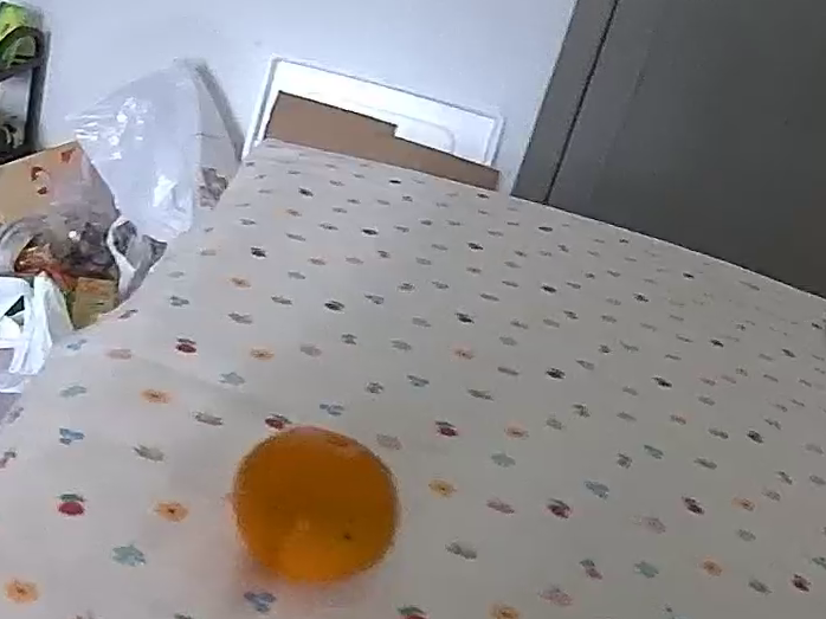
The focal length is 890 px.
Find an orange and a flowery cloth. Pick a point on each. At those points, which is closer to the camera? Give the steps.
Orange: at (316, 505), depth ≈ 20.1 cm
Flowery cloth: at (515, 352), depth ≈ 35.0 cm
Compare the depths: 20.1 < 35.0
Closer to the camera: orange
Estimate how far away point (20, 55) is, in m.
1.527
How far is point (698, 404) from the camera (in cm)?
35.6
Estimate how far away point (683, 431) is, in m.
0.335
